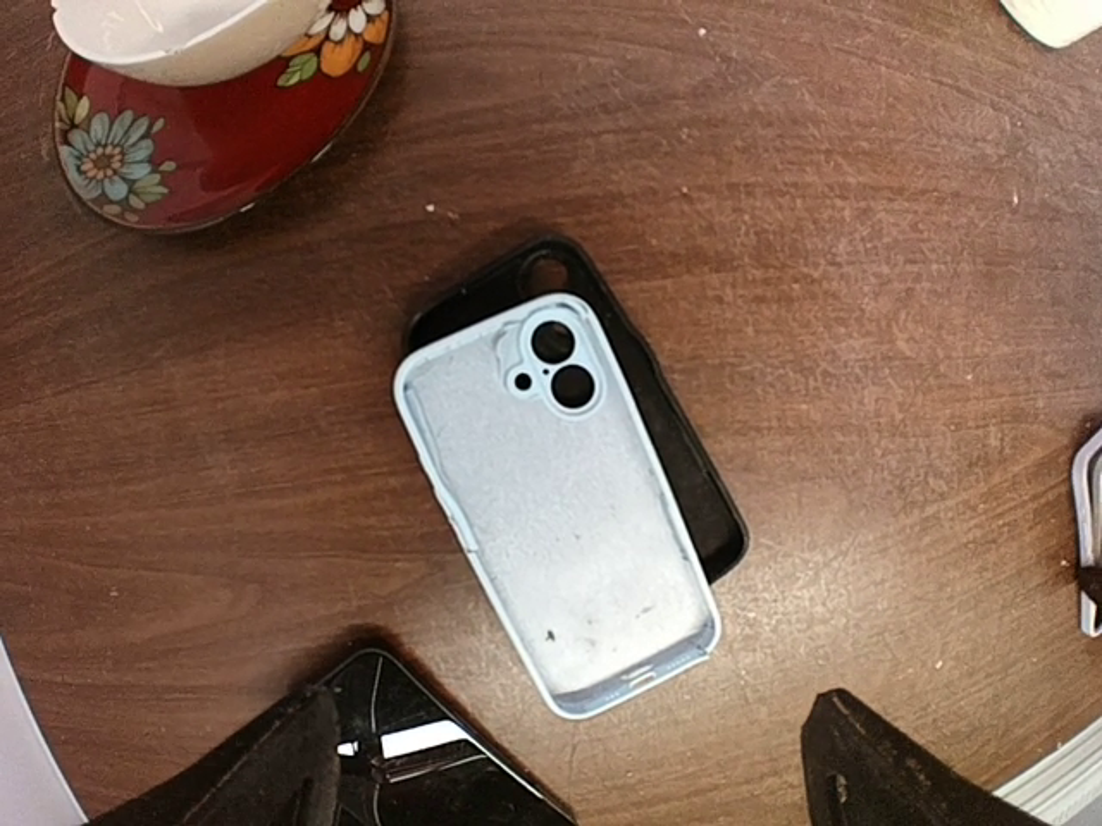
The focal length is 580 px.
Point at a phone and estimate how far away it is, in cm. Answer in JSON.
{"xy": [519, 412], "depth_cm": 20.4}
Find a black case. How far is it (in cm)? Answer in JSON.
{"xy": [553, 265], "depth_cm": 21.1}
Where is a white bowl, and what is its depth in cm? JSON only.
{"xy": [247, 33], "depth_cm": 13.4}
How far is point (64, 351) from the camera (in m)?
0.188
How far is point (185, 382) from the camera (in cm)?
19.9
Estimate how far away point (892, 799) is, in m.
0.062
